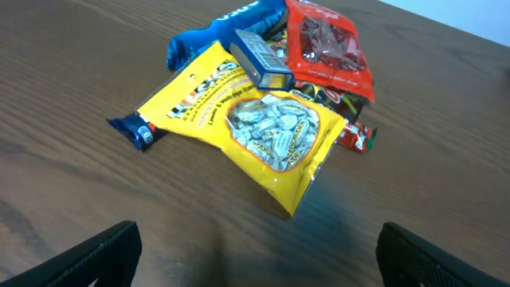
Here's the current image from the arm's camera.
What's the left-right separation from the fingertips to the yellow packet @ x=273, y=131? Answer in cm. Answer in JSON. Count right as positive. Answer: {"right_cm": 1.5}
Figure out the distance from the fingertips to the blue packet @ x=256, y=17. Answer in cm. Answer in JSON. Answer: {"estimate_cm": 27.7}
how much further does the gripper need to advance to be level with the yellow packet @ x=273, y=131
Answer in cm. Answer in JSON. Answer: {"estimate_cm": 13.4}
